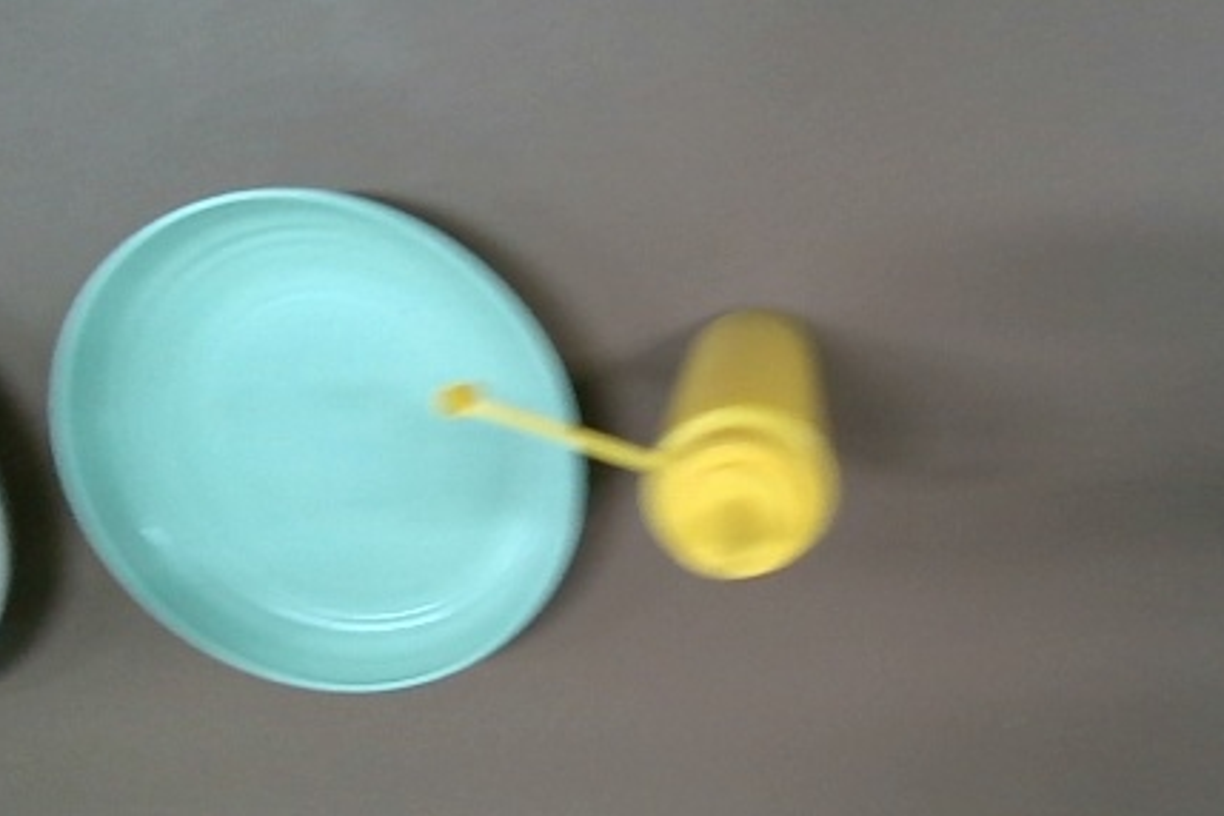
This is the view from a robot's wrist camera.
Query: What distance separates the plate @ (x=332, y=534) from the camera? Answer in inches.
Result: The depth is 17.6 in.
Query: The plate @ (x=332, y=534) width? Answer in inches.
Result: Somewhere near 7.0 in.
